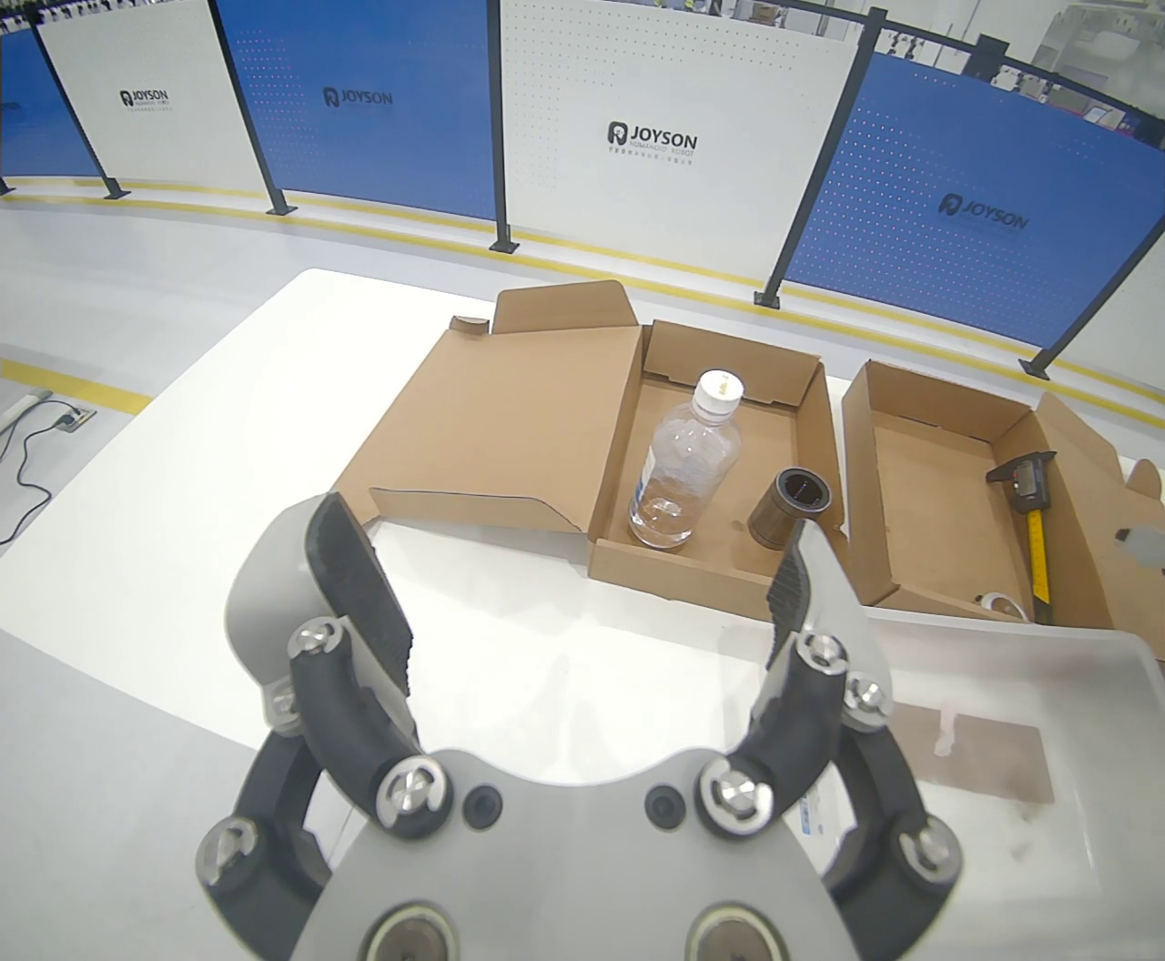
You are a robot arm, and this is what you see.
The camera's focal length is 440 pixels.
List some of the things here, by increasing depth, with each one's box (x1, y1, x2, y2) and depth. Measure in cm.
clear plastic bottle: [629, 370, 744, 549], 31.6 cm
brown rectangular sheet: [889, 703, 1055, 804], 32.7 cm
dark brown cylinder: [748, 467, 832, 550], 40.1 cm
white tape roll: [978, 592, 1029, 622], 40.9 cm
open cardboard box: [336, 281, 846, 620], 45.1 cm
open cardboard box: [843, 361, 1165, 657], 45.3 cm

